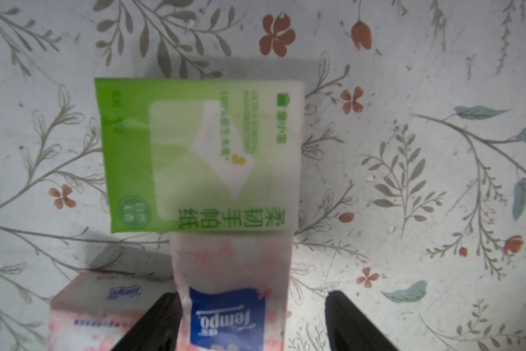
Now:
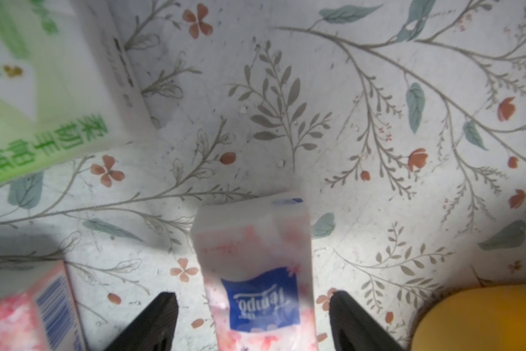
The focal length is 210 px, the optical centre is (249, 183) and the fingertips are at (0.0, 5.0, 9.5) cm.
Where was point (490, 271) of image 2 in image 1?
out of view
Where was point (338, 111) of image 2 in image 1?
[452, 191]
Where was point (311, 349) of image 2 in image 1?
out of view
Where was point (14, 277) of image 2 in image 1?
[153, 287]
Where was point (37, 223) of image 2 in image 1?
[163, 248]
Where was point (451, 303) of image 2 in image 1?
out of view
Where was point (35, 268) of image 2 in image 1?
[165, 283]
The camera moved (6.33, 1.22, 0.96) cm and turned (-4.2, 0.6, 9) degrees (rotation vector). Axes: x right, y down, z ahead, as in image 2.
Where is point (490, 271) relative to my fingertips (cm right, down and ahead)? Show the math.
Match in image 1: out of view, so can't triangulate
Estimated depth ≈ 14.3 cm
Right of the camera ≈ 16.5 cm
Down from the camera ≈ 5.6 cm
Offset = (right, down, depth) − fingertips = (16.5, 5.6, 14.3) − (0.0, 5.0, 9.5) = (16.5, 0.6, 4.8) cm
Between the fingers? no
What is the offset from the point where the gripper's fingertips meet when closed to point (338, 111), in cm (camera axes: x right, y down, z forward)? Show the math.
Match in image 1: (452, 191)
Lens distortion: small
Corrected for the turn = (452, 191) rotated by (4.2, -0.6, -9) degrees = (446, 144)
Parallax in x = 446 − 338 = 108 px
Pixels from centre = 446 − 249 = 197 px
Depth = (focal length × move right − pixels from centre × move ahead) ÷ parallax = (210 × 6.33 − 197 × 0.96) ÷ 108 = (1329.3 − 189.12) ÷ 108 = 1140.18 ÷ 108 = 10.6 cm
Right of the camera ≈ 4.5 cm
Down from the camera ≈ -3.4 cm
Offset = (right, down, depth) − fingertips = (4.5, -3.4, 10.6) − (0.0, 5.0, 9.5) = (4.5, -8.4, 1.1) cm
Between the fingers? no
